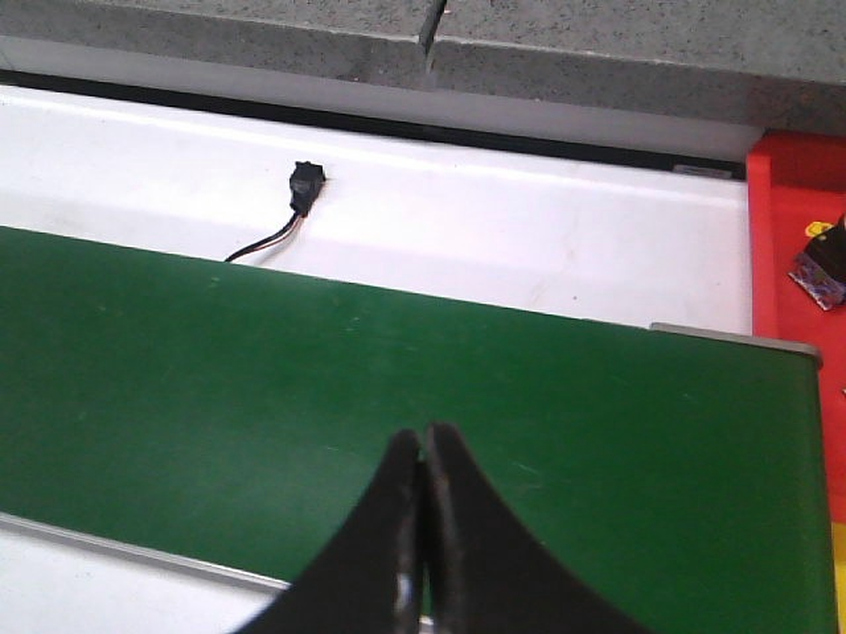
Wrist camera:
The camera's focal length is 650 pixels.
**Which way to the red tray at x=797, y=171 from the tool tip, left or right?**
Right for the red tray at x=797, y=171.

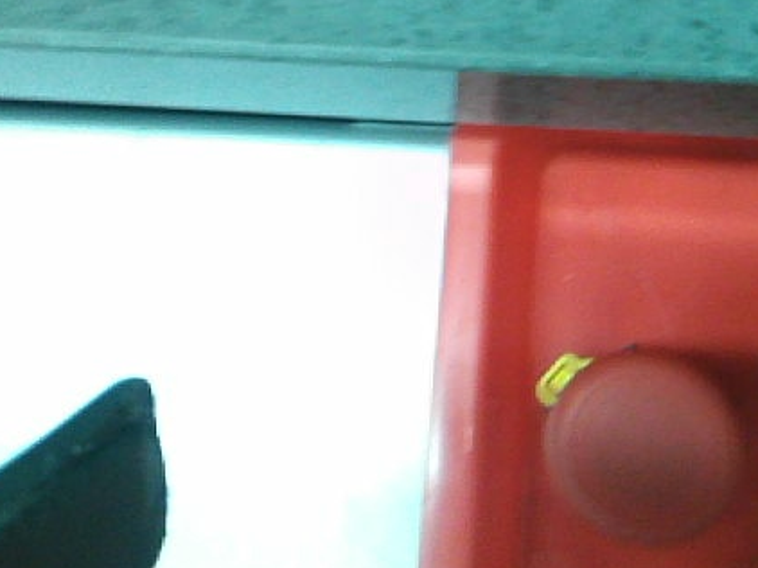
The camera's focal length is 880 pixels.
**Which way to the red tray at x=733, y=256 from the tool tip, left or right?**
Right for the red tray at x=733, y=256.

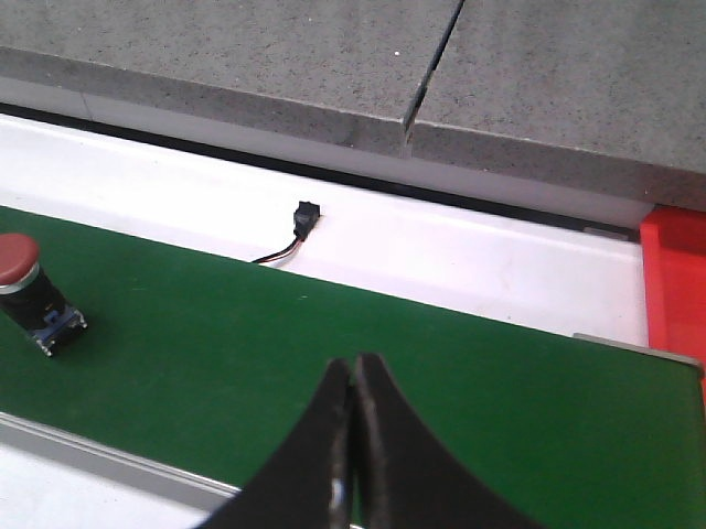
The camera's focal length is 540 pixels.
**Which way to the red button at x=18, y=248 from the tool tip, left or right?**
Left for the red button at x=18, y=248.

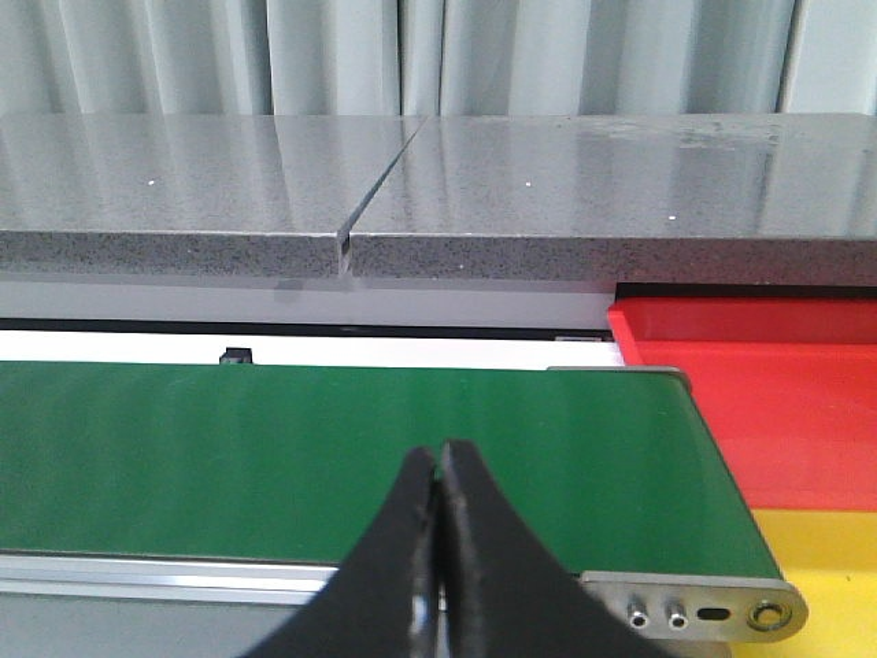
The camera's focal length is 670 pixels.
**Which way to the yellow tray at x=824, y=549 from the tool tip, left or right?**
Right for the yellow tray at x=824, y=549.

